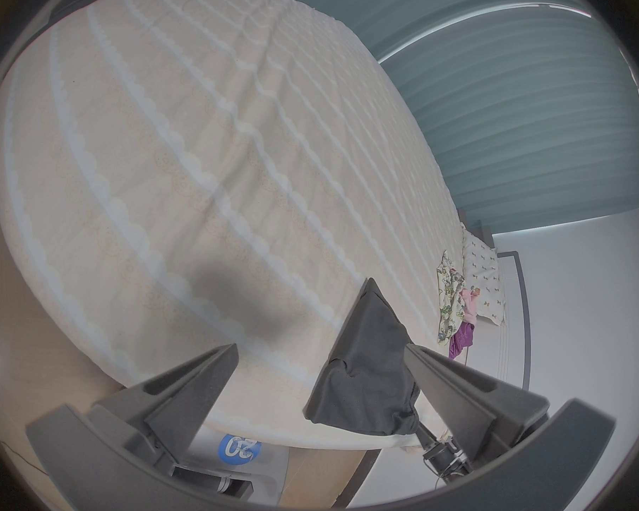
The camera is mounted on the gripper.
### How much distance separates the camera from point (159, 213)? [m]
0.116 meters

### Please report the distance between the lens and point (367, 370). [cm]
22.4 centimeters

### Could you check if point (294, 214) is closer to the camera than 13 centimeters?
nope

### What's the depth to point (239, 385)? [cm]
13.5 centimeters

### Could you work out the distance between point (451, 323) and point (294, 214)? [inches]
24.7 inches

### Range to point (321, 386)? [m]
0.180 meters

